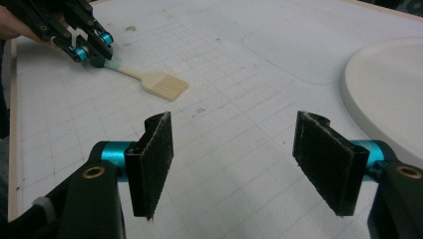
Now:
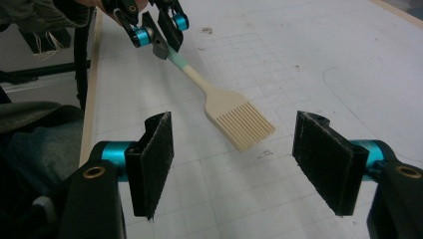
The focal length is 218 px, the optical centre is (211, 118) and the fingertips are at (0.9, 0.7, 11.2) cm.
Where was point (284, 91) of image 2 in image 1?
[209, 59]
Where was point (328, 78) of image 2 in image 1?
[246, 41]
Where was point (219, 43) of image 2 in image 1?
[144, 36]
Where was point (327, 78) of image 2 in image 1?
[246, 42]
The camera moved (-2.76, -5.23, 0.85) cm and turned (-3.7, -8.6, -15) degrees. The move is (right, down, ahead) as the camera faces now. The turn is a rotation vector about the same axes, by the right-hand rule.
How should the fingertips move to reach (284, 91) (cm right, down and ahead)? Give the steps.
Same point in image 1: (209, 59)
Lens distortion: small
Without the rotation = (209, 59) rotated by (3.7, 8.6, 15) degrees = (260, 49)
Parallax in y = 49 - 91 = -42 px
Pixels from centre = 49 - 118 = -69 px
Depth = (focal length * move down - pixels from centre * move ahead) / parallax = (218 * (-5.23) - (-69) * 0.85) / (-42) = (-1140.14 - (-58.65)) / (-42) = -1081.49 / (-42) = 25.7 cm
Right of the camera = (x - centre x) * depth / focal length = (284 - 211) * 25.7 / 218 = 8.6 cm
Down from the camera = (y - centre y) * depth / focal length = (91 - 118) * 25.7 / 218 = -3.2 cm
Offset = (right, down, depth) - fingertips = (8.6, -3.2, 25.7) - (0.9, 0.7, 11.2) = (7.7, -3.9, 14.5) cm
Would the fingertips close on that exact spot? no
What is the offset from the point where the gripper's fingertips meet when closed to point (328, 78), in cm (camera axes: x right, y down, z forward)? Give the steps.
Same point in image 1: (246, 41)
Lens distortion: small
Without the rotation = (246, 41) rotated by (3.7, 8.6, 15) degrees = (304, 38)
Parallax in y = 38 - 78 = -40 px
Pixels from centre = 38 - 118 = -80 px
Depth = (focal length * move down - pixels from centre * move ahead) / parallax = (218 * (-5.23) - (-80) * 0.85) / (-40) = (-1140.14 - (-68)) / (-40) = -1072.14 / (-40) = 26.8 cm
Right of the camera ≈ 14.5 cm
Down from the camera ≈ -5.1 cm
Offset = (right, down, depth) - fingertips = (14.5, -5.1, 26.8) - (0.9, 0.7, 11.2) = (13.6, -5.8, 15.6) cm
Would the fingertips close on that exact spot? no
